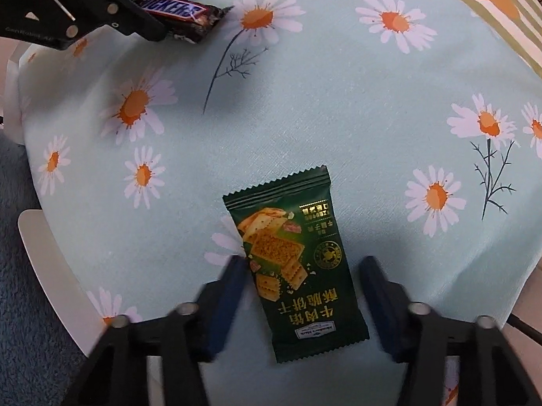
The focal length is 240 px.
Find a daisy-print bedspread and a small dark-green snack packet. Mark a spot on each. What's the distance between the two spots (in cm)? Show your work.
Daisy-print bedspread: pixel (398, 61), depth ≈ 12.6 cm
Small dark-green snack packet: pixel (284, 220), depth ≈ 11.3 cm
Gap across the image ≈ 11.8 cm
Depth gap = 12.6 - 11.3 = 1.3 cm
Distance = √(gap across the image² + depth gap²) = √(11.8² + 1.3²) = 11.9 cm
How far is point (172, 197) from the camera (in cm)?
12.3
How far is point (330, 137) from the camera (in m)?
0.124
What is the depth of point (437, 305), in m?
0.118
